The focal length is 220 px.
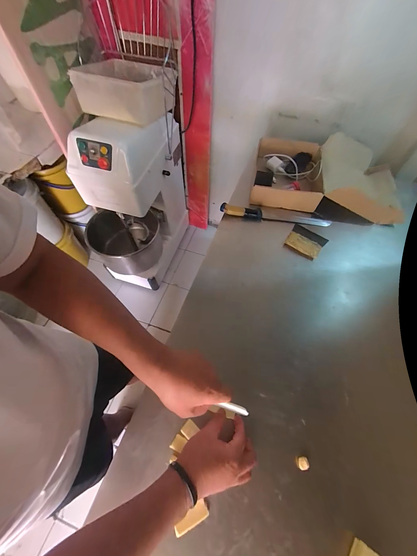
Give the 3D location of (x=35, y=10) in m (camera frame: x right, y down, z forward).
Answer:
(-0.523, -0.811, 0.664)

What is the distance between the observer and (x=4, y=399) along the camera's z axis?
7.64 inches

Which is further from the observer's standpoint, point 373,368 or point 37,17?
point 37,17

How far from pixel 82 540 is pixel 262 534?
282mm

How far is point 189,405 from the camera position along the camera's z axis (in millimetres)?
331

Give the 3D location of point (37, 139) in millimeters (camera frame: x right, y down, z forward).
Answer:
(-834, -675, 1069)

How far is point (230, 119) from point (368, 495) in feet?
4.792

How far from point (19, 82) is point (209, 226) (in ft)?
3.998

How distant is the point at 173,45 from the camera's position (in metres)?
0.866

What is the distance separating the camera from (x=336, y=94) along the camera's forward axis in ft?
2.781

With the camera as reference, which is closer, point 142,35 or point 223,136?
point 142,35

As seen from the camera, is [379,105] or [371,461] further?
[379,105]

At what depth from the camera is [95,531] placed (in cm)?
26.3

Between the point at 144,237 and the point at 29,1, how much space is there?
3.038 ft

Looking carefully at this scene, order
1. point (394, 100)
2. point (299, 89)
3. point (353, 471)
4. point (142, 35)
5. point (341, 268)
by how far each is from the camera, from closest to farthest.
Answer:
point (353, 471) < point (341, 268) < point (394, 100) < point (142, 35) < point (299, 89)

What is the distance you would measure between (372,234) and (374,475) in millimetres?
597

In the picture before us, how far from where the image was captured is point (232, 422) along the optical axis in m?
0.421

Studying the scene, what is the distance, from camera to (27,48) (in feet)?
2.262

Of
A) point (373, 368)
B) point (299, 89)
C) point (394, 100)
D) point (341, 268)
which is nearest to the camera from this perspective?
point (373, 368)

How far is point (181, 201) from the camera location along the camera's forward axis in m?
1.409

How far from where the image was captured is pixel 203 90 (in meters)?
1.047

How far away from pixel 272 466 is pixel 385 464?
0.230 meters

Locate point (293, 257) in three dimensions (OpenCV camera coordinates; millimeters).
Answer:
(243, -60, 623)
